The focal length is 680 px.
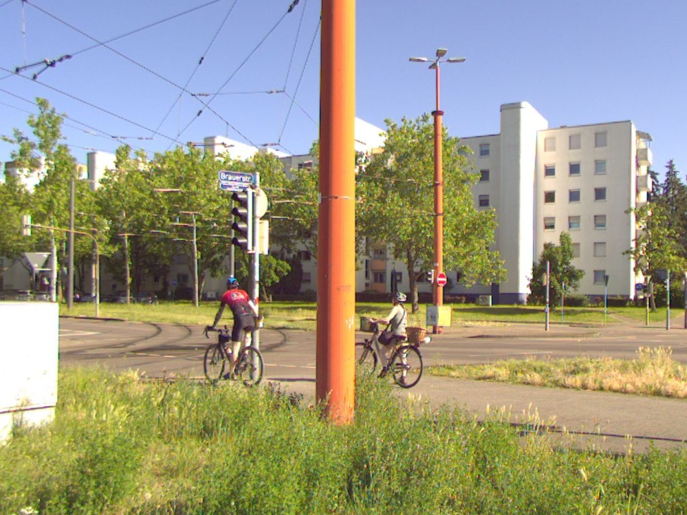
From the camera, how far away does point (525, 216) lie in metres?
71.2

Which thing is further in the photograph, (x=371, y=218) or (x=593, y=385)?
(x=371, y=218)

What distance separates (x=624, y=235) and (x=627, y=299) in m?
8.01

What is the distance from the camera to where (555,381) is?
11.8 meters

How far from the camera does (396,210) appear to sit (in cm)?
5181

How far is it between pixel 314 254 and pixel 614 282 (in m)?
67.2

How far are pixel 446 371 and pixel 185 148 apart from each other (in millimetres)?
45719

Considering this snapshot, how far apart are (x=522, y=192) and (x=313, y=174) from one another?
65.6 m

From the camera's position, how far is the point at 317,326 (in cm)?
757

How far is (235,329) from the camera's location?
1195 centimetres

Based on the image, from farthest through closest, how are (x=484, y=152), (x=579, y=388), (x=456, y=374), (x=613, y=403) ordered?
(x=484, y=152) > (x=456, y=374) > (x=579, y=388) > (x=613, y=403)

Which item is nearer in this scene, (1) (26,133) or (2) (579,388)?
(2) (579,388)

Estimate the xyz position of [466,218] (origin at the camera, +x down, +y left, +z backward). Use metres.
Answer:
(-3.08, -10.36, -56.57)

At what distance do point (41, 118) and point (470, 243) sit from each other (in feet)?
104

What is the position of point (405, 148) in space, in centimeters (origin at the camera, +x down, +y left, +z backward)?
(-853, -516, -5572)

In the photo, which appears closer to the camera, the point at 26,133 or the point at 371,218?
the point at 26,133

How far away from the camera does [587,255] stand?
70092 millimetres

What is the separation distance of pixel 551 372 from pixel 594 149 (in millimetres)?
63656

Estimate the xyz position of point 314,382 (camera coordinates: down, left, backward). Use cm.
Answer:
(136, 31, -758)

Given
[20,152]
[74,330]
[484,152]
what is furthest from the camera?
[484,152]

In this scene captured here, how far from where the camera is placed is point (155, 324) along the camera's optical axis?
33.0 metres

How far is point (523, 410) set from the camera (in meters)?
8.79

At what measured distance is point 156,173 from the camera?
6317 cm
